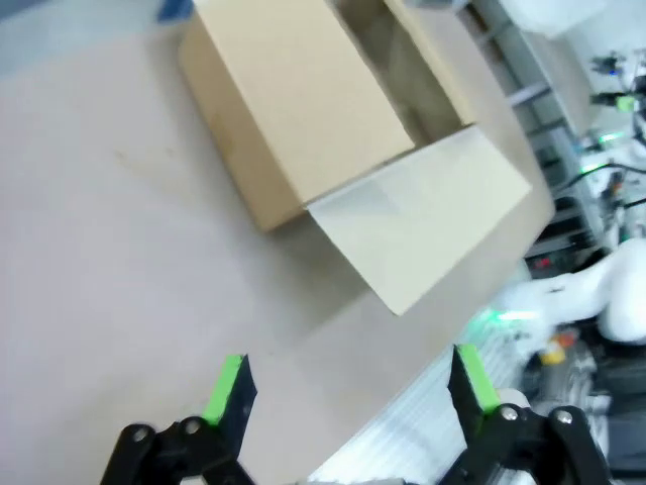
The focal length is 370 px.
> Please give distance of the box located at (303, 101) from the spot at pixel (579, 223).
221.5 cm
> Depth of the box located at (303, 101) from the viewer?
33.1 cm
> Quick one: depth of the spot at pixel (307, 343)?
41.6 cm
> Tell me how far into the scene the spot at pixel (435, 249) sits, measured from the camera.
36.3 cm
